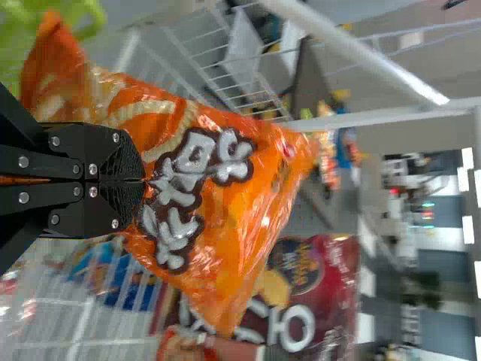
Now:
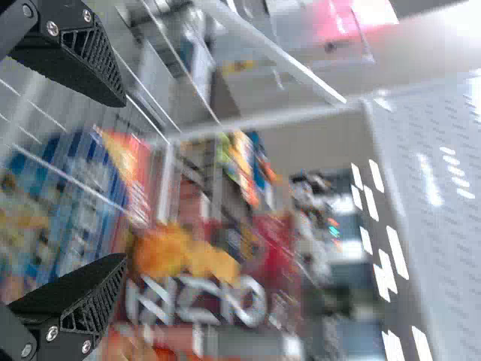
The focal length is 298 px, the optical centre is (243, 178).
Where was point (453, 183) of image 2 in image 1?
out of view
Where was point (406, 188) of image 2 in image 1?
out of view
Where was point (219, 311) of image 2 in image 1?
[266, 332]
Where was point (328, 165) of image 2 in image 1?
[428, 144]
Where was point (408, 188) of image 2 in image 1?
out of view
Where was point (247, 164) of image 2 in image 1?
[331, 142]
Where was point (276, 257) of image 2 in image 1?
[333, 283]
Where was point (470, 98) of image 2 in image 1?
out of view
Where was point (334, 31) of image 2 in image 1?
out of view
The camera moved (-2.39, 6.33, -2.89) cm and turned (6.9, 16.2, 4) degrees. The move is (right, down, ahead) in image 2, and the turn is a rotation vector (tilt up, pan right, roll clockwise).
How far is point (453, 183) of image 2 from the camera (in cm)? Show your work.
Same point in image 1: out of view, so can't triangulate
Estimated depth ≈ 36.4 cm
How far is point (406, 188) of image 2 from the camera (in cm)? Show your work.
Same point in image 1: out of view, so can't triangulate
Estimated depth ≈ 37.8 cm
